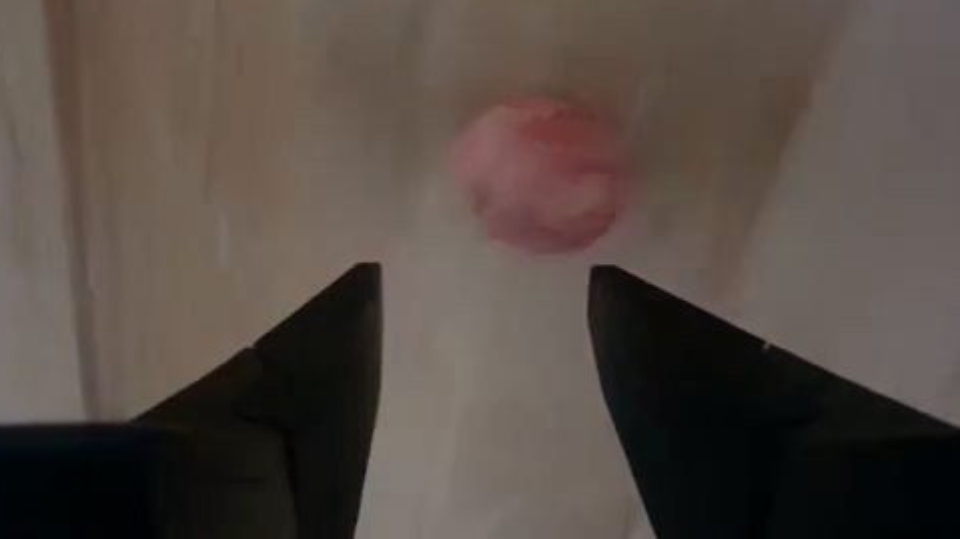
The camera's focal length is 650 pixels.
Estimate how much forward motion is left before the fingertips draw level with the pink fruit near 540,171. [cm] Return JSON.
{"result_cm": 1.2}
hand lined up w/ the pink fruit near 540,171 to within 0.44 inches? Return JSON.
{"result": false}
